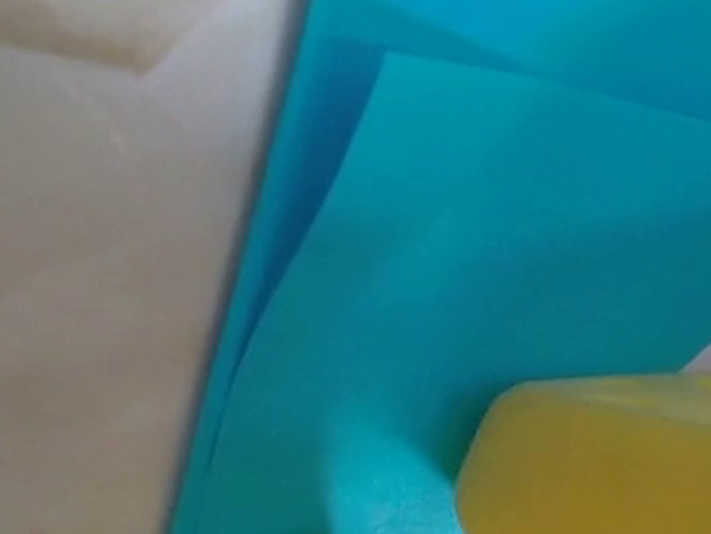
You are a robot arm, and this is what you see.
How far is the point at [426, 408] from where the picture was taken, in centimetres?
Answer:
Maybe 9.5 centimetres.
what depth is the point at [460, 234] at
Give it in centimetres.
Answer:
The point at [460, 234] sits about 8.9 centimetres away.
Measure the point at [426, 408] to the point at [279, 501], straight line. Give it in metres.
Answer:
0.019 metres or so.
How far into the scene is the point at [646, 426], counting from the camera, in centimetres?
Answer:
That's 7.5 centimetres.
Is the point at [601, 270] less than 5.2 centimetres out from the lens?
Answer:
No.
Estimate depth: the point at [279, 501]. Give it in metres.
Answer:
Roughly 0.086 metres from the viewpoint.
